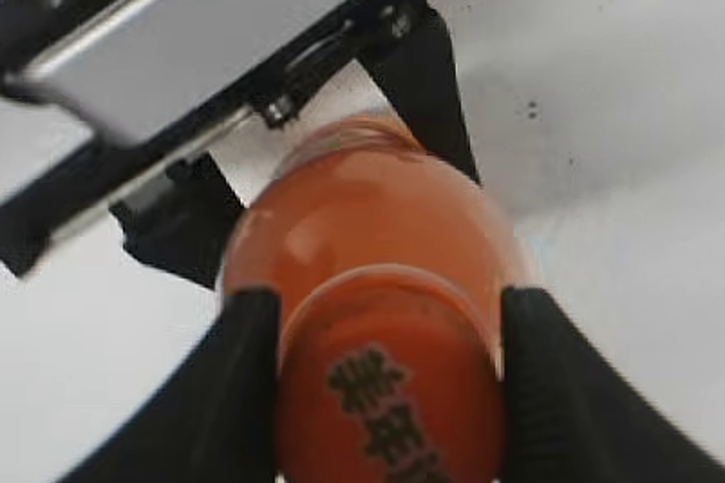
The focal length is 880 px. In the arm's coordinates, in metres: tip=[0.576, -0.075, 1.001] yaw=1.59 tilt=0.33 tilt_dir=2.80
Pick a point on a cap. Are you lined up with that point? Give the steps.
Cap: pixel (389, 435)
Where the gripper would land: (393, 360)
Offset right in the image ≈ -0.003 m
Offset up in the image ≈ -0.005 m
Image right, in the arm's axes = (cos(yaw), sin(yaw)) = (cos(1.59), sin(1.59)) = (-0.019, 1.000)
Image up, in the arm's axes = (-sin(yaw), cos(yaw)) = (-1.000, -0.019)
Move = offset right × image right + offset up × image up = -0.003 × (-0.019, 1.000) + (-0.005) × (-1.000, -0.019) = (0.005, -0.003) m
Goal = tip + move = (0.576, -0.075) + (0.005, -0.003) = (0.581, -0.078) m
Distance to move = √(0.005² + (-0.003)²) = 0.006 m
Lined up (within 0.02 m)? 0.006 < 0.02, so yes
